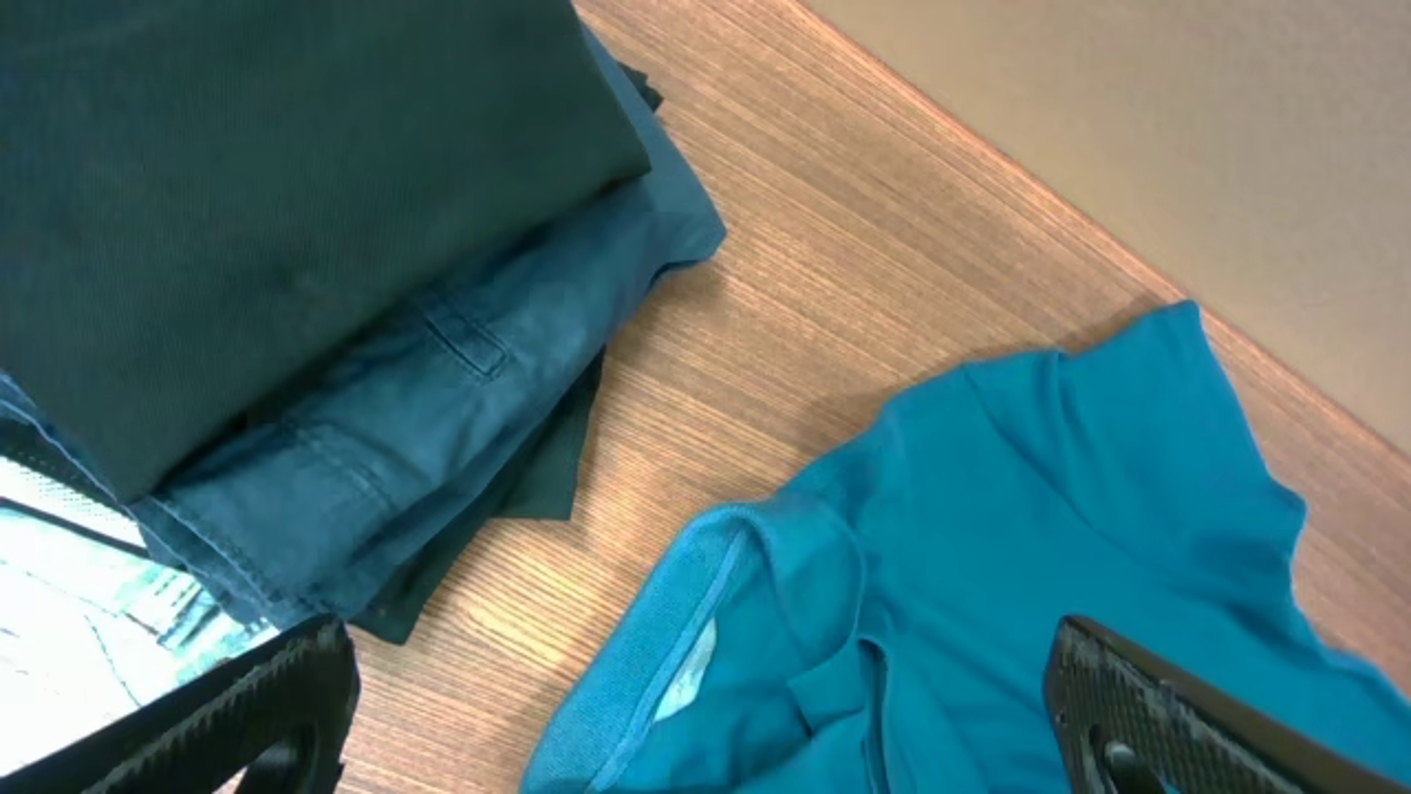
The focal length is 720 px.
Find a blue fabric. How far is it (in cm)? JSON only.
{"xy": [292, 517], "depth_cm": 19.9}
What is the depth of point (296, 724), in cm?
8.2
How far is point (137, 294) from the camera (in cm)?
17.7
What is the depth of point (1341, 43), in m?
0.31
